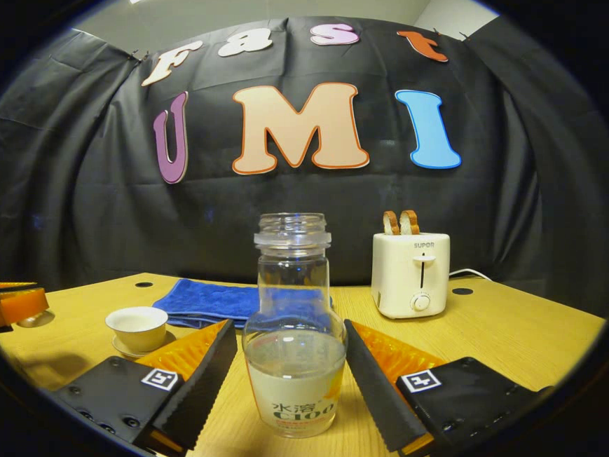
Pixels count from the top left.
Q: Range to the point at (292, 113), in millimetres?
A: about 548 mm
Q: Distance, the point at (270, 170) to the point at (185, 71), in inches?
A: about 27.0 in
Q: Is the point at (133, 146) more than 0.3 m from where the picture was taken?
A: yes
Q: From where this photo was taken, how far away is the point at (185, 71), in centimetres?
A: about 59.9 cm
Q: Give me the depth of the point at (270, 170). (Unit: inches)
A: about 22.5 in
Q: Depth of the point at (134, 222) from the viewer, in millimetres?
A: about 657 mm
